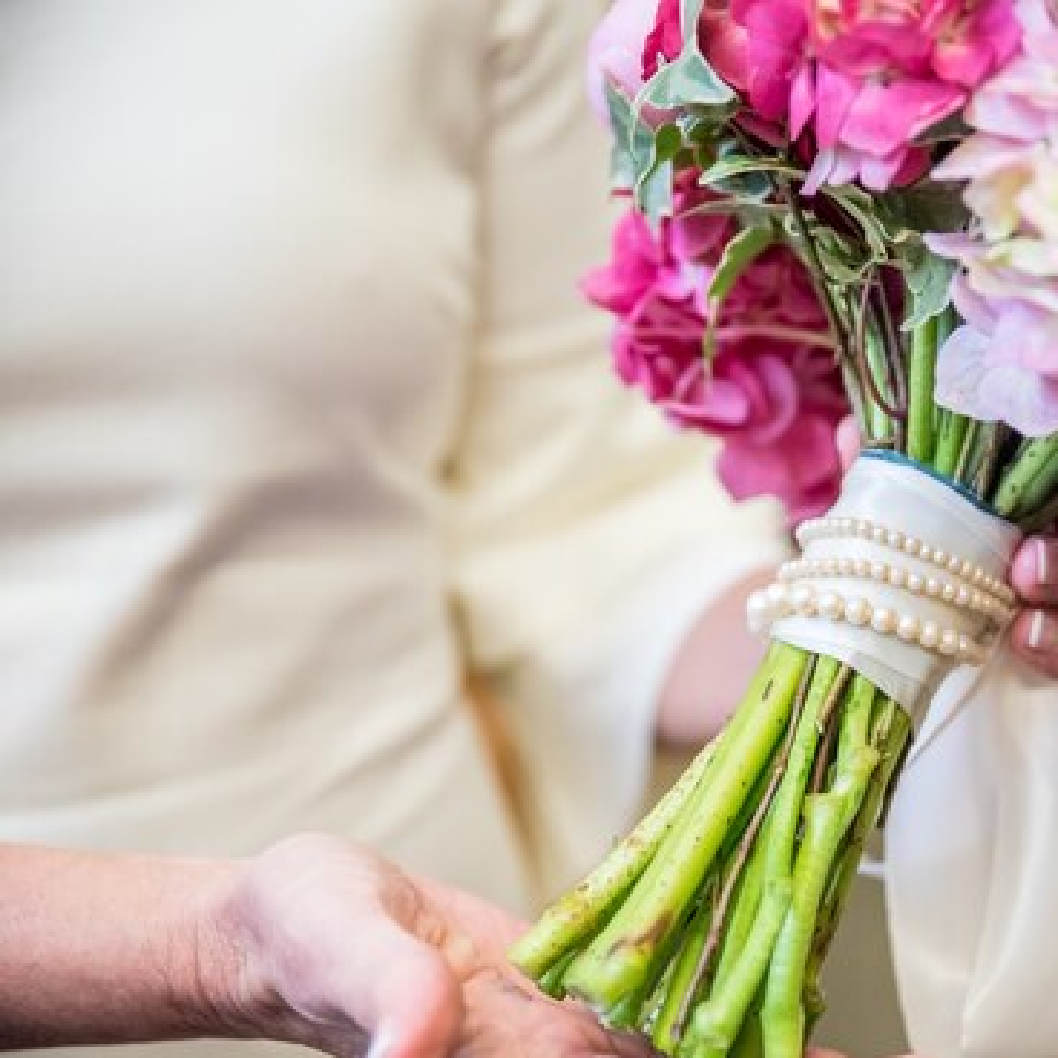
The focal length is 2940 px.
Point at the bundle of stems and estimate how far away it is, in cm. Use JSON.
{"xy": [777, 792], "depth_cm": 69.6}
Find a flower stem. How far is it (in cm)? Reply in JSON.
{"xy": [812, 895], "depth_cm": 68.4}
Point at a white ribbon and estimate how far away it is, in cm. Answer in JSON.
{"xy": [976, 809], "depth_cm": 78.9}
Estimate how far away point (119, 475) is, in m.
0.811
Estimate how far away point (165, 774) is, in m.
0.835
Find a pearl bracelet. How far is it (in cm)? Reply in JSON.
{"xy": [861, 616], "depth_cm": 69.9}
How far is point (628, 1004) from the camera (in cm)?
67.6
